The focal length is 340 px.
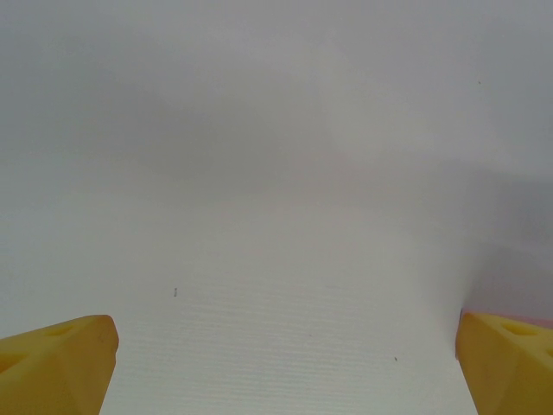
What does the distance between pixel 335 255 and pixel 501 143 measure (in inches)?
8.78

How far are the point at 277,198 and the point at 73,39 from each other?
7.27 inches

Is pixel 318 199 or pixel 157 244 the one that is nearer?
pixel 157 244

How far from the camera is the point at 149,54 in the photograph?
0.252m

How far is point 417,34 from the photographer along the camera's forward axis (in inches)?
13.29

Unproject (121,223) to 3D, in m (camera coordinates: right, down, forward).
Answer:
(-0.101, 0.011, 0.223)

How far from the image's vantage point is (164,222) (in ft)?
0.758

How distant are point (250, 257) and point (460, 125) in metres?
0.246

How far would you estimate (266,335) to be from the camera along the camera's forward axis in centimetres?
23.5

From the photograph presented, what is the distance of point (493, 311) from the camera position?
0.295m

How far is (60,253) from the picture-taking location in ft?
0.686

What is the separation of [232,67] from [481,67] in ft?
0.885

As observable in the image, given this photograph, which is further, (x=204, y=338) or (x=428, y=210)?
(x=428, y=210)

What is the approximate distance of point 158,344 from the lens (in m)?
0.215

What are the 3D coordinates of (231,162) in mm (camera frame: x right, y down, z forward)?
(-32, -34, 253)

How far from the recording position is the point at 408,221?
289mm

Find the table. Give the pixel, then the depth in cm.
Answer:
(259, 173), 25.9 cm

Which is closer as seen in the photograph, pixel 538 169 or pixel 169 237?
pixel 169 237
